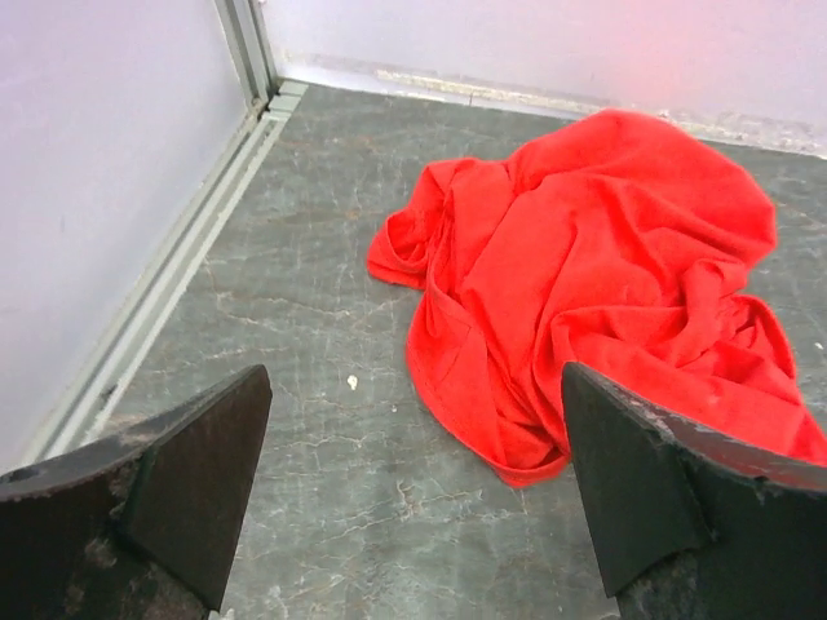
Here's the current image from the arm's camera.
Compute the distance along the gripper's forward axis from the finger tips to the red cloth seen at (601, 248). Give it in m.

0.175 m

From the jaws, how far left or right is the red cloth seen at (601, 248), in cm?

Right 12.9 cm

